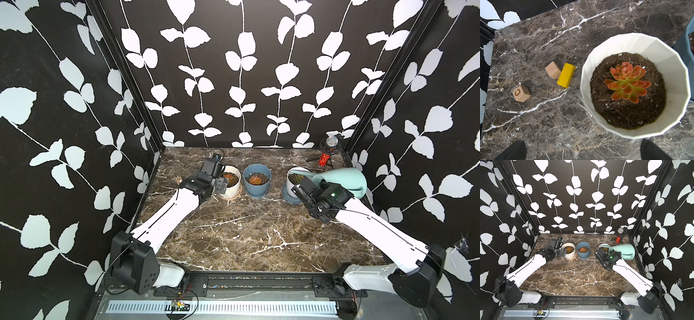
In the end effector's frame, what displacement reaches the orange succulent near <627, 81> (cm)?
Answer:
Right: 6.7 centimetres, up: 0.2 centimetres and forward: 9.5 centimetres
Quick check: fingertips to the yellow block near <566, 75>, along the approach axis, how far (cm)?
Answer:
22.1 centimetres
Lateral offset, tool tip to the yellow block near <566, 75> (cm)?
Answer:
Left: 4.1 centimetres
